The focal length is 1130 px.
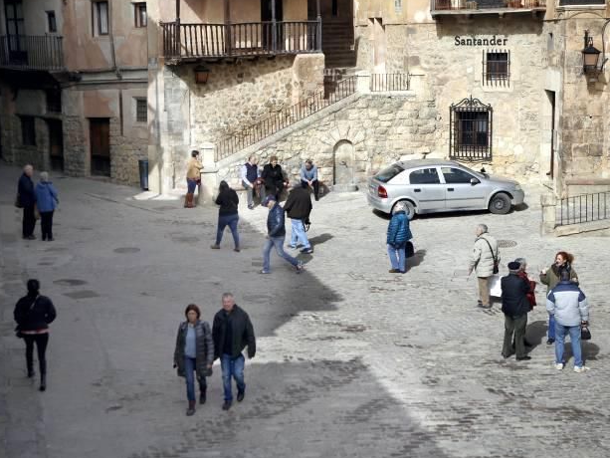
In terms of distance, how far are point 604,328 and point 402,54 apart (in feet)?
48.2

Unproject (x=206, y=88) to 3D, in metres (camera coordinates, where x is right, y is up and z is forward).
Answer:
(-2.61, 3.73, 29.87)

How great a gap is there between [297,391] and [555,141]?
16240mm

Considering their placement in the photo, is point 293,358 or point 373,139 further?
point 373,139

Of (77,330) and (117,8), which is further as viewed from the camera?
(117,8)

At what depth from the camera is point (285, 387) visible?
14.2 m

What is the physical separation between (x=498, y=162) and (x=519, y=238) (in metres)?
6.85

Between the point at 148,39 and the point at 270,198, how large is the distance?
9.76 metres

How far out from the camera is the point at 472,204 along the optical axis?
2552 cm

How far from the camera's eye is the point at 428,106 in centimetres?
2975

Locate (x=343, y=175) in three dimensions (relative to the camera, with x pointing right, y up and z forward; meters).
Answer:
(1.01, 1.38, 29.34)

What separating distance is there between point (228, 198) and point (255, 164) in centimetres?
517

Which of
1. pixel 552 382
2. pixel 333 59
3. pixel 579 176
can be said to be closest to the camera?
pixel 552 382

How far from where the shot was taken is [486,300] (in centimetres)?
1830

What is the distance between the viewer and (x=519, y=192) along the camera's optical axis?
1023 inches

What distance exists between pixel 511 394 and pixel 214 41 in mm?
17659

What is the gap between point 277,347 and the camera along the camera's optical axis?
15986mm

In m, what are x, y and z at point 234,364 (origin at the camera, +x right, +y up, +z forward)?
(-0.84, -1.62, 13.40)

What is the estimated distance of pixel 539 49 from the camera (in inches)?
1133

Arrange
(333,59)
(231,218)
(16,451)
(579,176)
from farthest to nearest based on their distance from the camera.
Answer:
(333,59), (579,176), (231,218), (16,451)

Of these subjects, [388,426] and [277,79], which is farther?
[277,79]

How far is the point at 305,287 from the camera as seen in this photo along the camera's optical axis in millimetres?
19824

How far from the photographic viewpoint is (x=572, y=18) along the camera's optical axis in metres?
26.7
